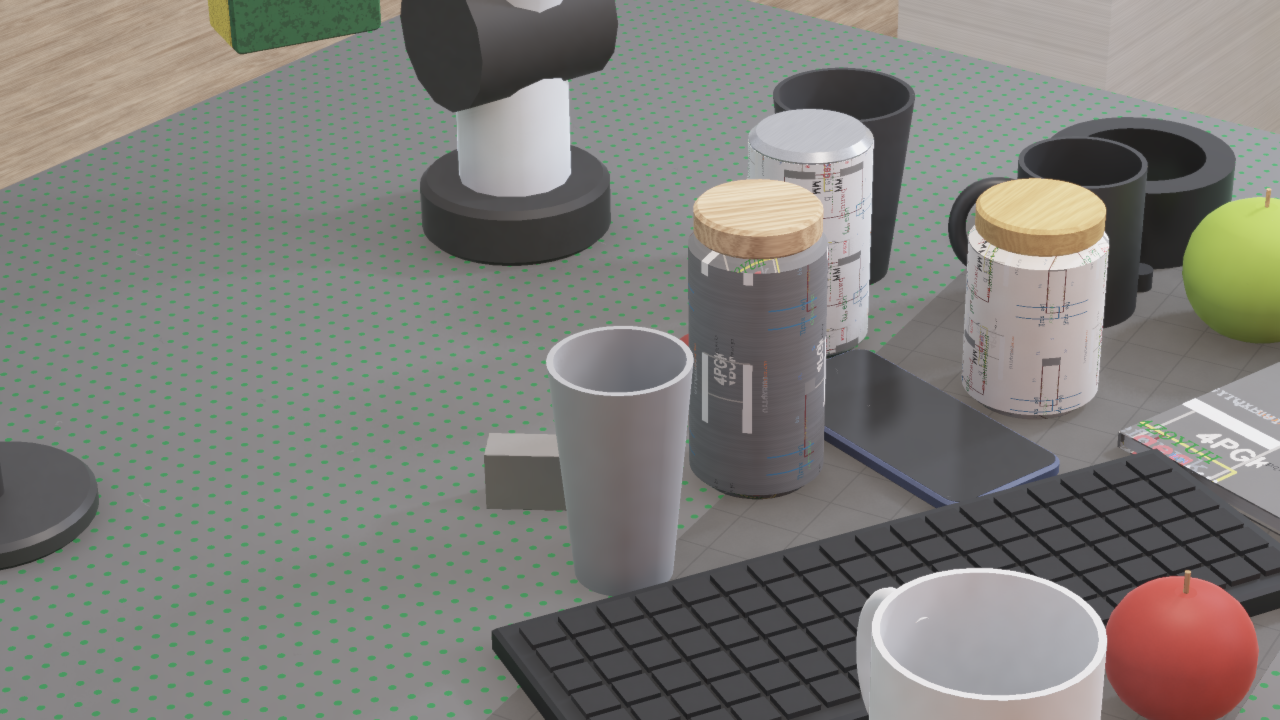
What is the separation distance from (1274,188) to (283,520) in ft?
2.205

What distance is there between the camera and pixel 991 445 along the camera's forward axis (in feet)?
4.343

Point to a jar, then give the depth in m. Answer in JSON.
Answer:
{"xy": [757, 338], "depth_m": 1.248}

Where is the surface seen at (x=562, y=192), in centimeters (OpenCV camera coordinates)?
(-4.5, -9.7, 153.5)

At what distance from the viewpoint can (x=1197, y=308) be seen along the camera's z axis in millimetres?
1420

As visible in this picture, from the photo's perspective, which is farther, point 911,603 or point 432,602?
point 432,602

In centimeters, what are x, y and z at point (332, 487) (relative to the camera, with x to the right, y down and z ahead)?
(-15.3, 6.3, 131.3)

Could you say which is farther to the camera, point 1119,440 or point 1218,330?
point 1218,330

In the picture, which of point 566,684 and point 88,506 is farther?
point 88,506

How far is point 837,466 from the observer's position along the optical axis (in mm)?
1324

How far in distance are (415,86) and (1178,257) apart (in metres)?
0.542

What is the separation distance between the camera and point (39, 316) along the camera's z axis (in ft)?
4.861

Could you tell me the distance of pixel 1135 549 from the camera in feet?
4.006

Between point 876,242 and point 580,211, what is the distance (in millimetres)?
173

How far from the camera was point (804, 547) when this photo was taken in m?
1.232

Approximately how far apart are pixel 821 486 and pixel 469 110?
1.141 feet

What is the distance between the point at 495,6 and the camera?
1462mm

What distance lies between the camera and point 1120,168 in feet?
4.798
